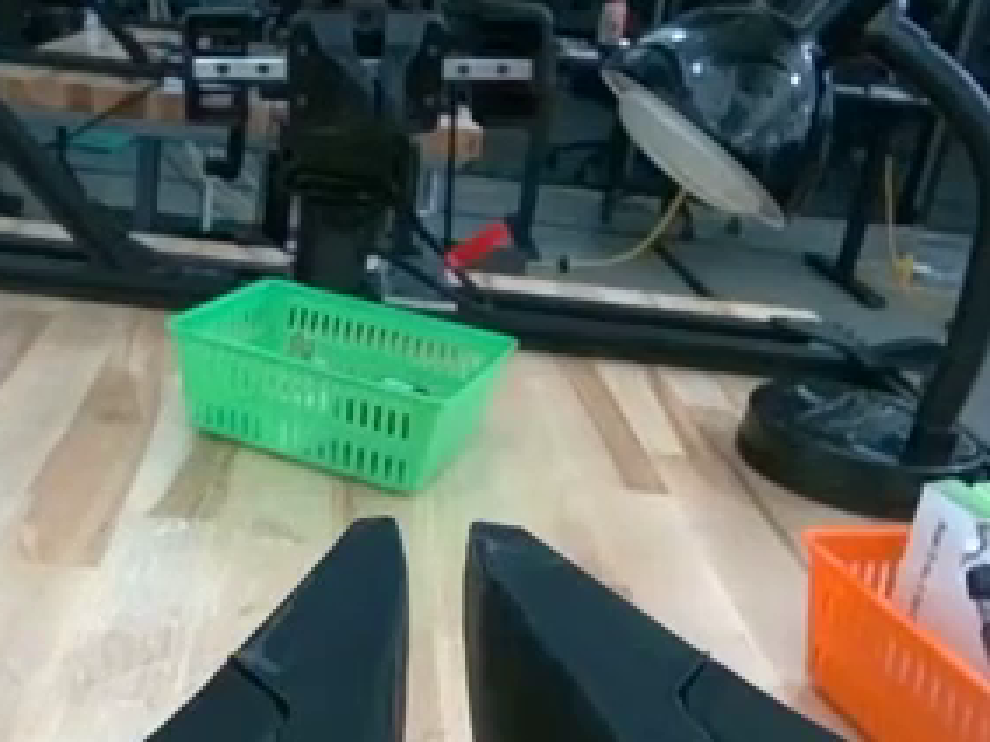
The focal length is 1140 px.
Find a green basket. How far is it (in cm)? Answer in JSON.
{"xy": [341, 379], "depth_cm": 52.1}
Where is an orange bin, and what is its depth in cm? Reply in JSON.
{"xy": [932, 712], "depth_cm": 36.4}
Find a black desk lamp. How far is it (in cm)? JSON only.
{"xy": [722, 78], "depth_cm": 56.9}
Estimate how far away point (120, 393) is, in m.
0.611
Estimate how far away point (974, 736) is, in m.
0.346
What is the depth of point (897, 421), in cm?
62.9
